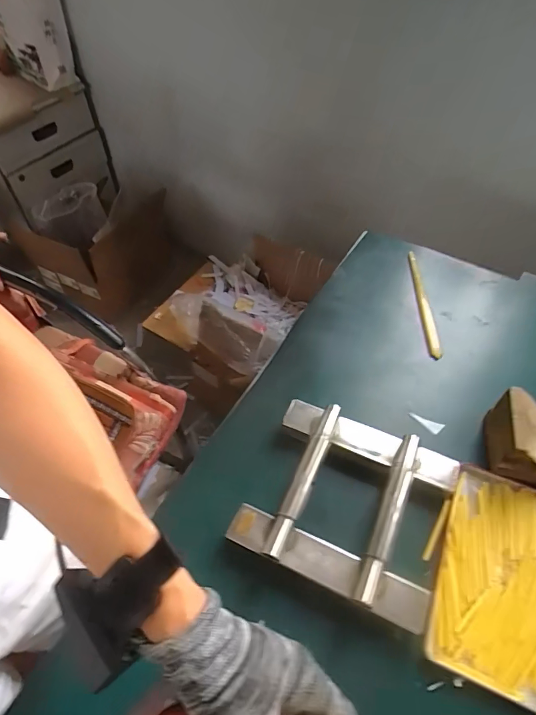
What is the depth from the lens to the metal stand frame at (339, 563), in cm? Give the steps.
Opposite edges: (228, 525), (425, 624)
Actual size across the view: about 23.2 cm
Apparent size = sqrt((425 - 228)^2 + (624 - 525)^2) = 220 px
Focal length: about 430 px
Distance = focal length * actual size / apparent size = 430 * 23.2 / 220 = 45.3 cm
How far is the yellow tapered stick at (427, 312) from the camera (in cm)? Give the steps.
Opposite edges: (410, 251), (437, 360)
Actual size across the view: about 16.9 cm
Apparent size = sqrt((437 - 410)^2 + (360 - 251)^2) = 112 px
Distance = focal length * actual size / apparent size = 430 * 16.9 / 112 = 64.9 cm
